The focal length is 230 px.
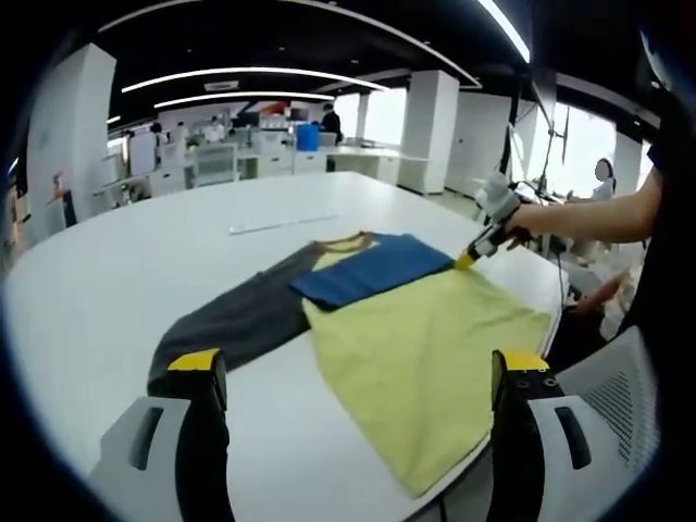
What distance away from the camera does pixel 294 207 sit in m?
0.659

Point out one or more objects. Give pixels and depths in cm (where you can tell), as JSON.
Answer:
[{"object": "white table", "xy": [131, 272]}, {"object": "grey sleeve", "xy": [234, 315], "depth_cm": 26.6}, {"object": "thin pale strip", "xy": [283, 225], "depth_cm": 53.7}, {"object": "white mesh chair", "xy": [621, 390]}]

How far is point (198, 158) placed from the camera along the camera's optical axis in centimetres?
165.8

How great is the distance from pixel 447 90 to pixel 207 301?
4926mm

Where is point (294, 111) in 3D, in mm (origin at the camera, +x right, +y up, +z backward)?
(-1477, 3354, -4479)

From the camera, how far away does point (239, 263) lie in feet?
1.241

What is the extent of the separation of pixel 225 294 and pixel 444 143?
470.3 centimetres

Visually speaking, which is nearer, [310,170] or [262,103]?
[310,170]

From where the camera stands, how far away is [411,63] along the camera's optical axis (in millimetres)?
3306

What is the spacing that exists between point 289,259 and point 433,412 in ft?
1.090

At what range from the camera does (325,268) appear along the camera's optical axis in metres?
0.383

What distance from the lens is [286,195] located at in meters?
0.766

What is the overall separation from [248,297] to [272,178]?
0.840 m

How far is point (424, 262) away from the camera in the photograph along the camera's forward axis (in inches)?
17.04

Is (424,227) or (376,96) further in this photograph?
(376,96)

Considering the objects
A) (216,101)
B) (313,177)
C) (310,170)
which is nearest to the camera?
(313,177)

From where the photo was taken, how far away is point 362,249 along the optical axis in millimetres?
461

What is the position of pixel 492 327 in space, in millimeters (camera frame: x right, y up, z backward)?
(203, -109, -294)
